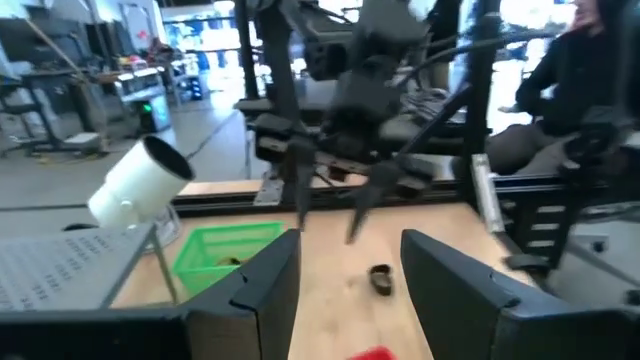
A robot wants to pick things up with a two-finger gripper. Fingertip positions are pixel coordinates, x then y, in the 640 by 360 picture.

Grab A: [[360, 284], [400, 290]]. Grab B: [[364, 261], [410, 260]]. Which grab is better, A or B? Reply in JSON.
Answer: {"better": "A", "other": "misses"}

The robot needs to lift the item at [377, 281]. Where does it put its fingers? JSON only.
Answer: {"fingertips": [[361, 280], [399, 282]]}

